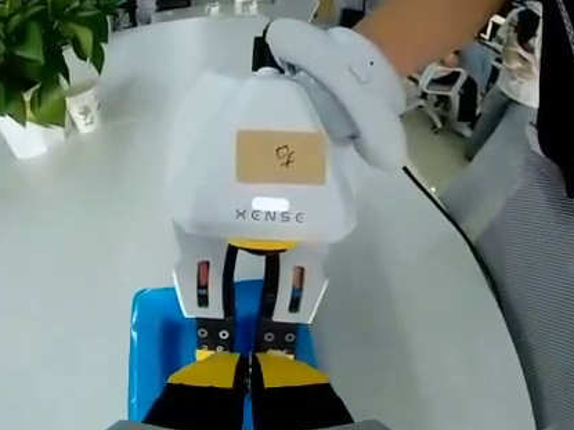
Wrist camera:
further back: the tan sticker at 270,158 or the blue container - the blue container
